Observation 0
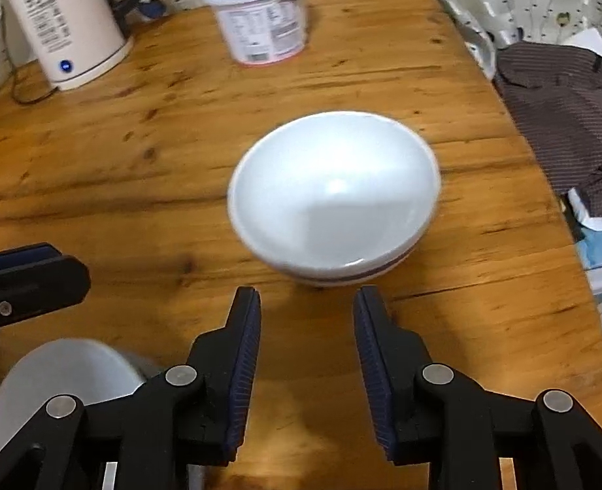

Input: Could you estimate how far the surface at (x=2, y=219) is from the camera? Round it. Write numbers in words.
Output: thirteen inches
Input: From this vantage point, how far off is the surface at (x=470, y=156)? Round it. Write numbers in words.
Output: eleven inches
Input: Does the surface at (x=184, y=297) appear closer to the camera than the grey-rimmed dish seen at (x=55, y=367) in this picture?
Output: no
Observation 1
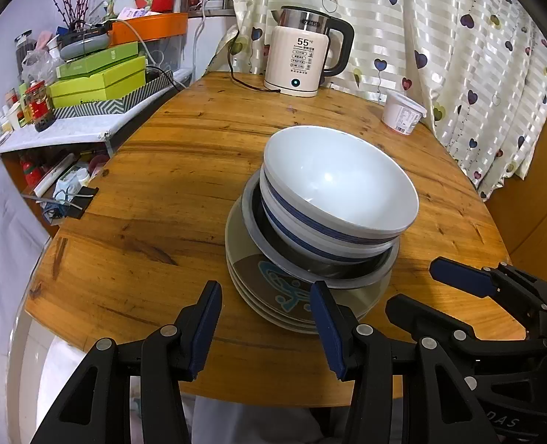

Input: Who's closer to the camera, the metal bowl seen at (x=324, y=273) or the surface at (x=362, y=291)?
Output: the metal bowl seen at (x=324, y=273)
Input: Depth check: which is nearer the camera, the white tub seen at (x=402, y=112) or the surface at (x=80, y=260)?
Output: the surface at (x=80, y=260)
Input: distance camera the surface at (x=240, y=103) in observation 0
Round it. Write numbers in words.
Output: fourteen inches
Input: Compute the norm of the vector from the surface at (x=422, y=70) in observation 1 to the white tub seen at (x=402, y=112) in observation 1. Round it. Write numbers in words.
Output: eleven inches
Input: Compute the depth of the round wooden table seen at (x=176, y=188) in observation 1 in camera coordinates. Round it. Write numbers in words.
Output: ten inches
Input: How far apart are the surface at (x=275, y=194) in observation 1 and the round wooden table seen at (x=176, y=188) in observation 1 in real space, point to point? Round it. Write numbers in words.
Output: seven inches
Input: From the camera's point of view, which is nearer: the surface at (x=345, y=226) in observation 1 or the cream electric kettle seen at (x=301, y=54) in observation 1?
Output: the surface at (x=345, y=226) in observation 1
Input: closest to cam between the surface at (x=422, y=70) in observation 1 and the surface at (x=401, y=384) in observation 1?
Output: the surface at (x=401, y=384) in observation 1
